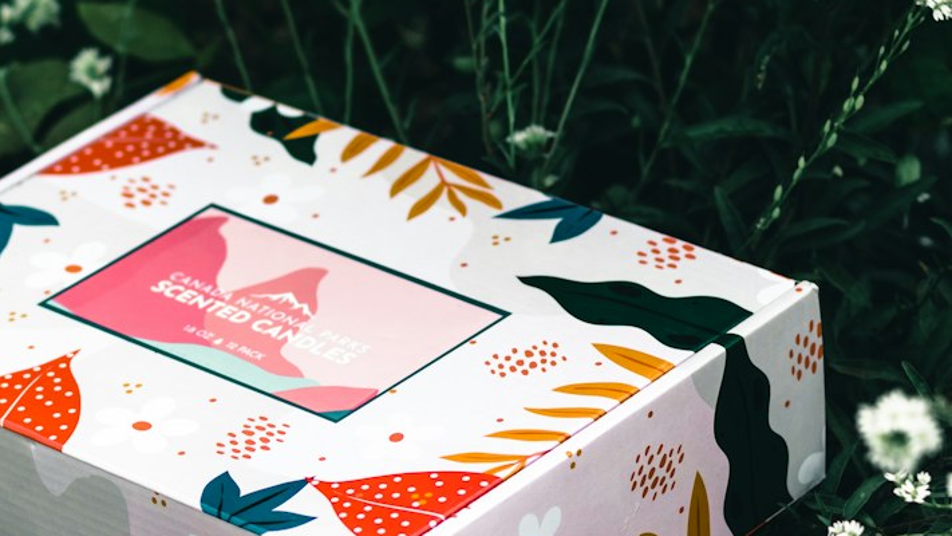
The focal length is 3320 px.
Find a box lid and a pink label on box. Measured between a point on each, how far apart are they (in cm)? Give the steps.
Box lid: pixel (279, 315), depth ~ 114.4 cm
Pink label on box: pixel (275, 311), depth ~ 114.6 cm
Gap across the image ~ 0.2 cm
Depth gap = 114.6 - 114.4 = 0.2 cm
Distance = sqrt(gap across the image**2 + depth gap**2) = sqrt(0.2**2 + 0.2**2) = 0.3 cm
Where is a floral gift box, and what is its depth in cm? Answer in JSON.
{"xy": [309, 413], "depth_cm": 109.1}
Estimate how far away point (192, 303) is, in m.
1.155
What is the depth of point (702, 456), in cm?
110.6
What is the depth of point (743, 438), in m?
1.119
